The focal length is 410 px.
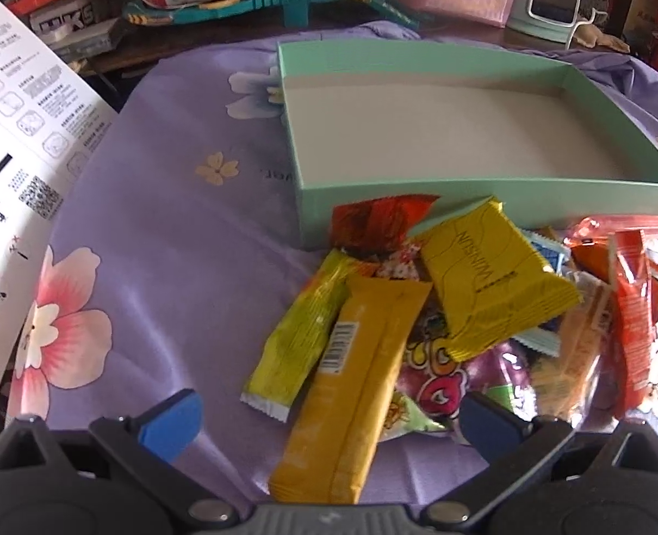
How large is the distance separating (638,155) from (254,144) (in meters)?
0.416

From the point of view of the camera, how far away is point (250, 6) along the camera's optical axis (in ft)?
1.592

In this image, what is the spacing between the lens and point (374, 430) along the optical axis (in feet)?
0.577

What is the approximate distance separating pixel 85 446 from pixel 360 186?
20.6 cm

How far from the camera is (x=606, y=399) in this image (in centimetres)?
20.5

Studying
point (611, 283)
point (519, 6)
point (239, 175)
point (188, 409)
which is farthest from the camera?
point (519, 6)

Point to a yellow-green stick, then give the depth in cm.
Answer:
[297,343], 21.9 cm

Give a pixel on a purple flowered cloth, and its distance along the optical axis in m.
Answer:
(150, 305), 0.252 m

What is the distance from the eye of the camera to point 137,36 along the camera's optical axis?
21.20 inches

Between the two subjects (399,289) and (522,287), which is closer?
(522,287)

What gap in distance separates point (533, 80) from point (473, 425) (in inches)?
19.36

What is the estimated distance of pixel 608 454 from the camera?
0.065m

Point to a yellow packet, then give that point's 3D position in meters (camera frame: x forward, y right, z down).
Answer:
[493, 278], at (0.196, 0.084, 0.005)

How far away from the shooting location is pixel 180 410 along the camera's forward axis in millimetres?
113

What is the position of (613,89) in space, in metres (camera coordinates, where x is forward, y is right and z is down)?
(0.519, 0.484, -0.316)

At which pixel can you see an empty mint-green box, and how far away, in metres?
(484, 190), 0.259 metres

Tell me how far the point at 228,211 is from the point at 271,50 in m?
0.307

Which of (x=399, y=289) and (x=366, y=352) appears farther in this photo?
(x=399, y=289)

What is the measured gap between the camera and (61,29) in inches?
19.18

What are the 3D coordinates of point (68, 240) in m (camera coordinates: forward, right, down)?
(0.288, -0.217, -0.026)

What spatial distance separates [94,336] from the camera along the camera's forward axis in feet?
0.778

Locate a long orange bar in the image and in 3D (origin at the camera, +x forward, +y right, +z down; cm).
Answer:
(356, 387), at (19.0, 1.3, 5.8)
